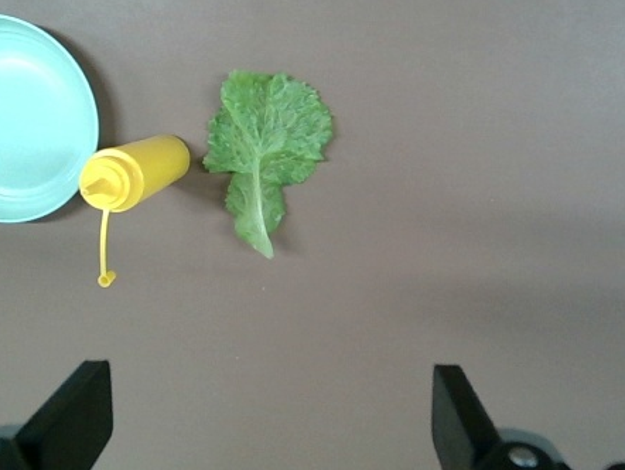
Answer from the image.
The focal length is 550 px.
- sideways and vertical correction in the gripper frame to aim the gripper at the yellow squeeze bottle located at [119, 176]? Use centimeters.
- Left by 12.5 cm and up by 3.4 cm
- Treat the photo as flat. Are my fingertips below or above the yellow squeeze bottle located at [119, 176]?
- Below
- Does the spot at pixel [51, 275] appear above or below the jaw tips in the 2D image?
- Above
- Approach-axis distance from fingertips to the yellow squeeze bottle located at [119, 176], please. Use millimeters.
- 233 mm
